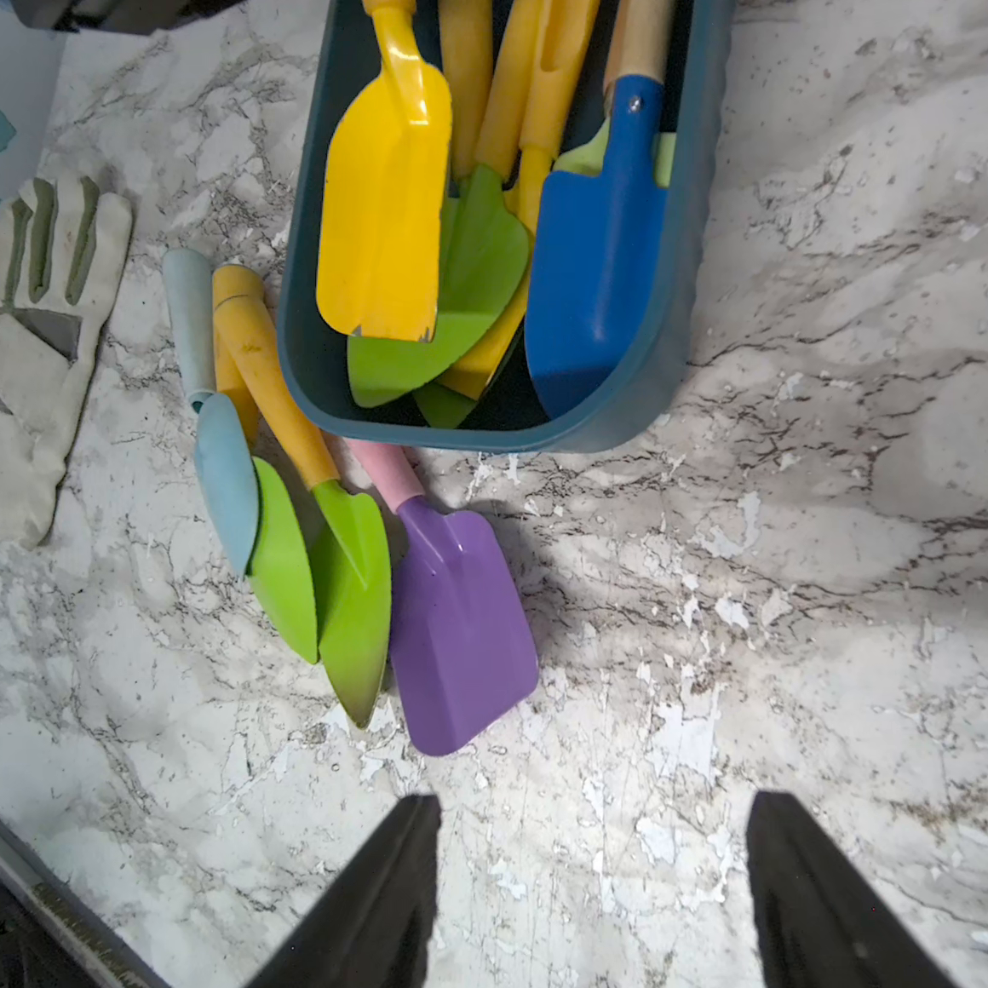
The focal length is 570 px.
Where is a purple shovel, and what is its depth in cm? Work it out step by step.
Pixel: (462, 617)
Edge pixels: (413, 469), (482, 731)
Apparent span = sqrt((482 - 413)**2 + (731 - 469)**2) = 271 px
Actual span ~ 11.4 cm
Depth = focal length * actual span / apparent span = 570 * 11.4 / 271 = 24.0 cm
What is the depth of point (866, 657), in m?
0.188
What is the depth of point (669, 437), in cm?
22.5
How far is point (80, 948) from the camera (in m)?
0.343
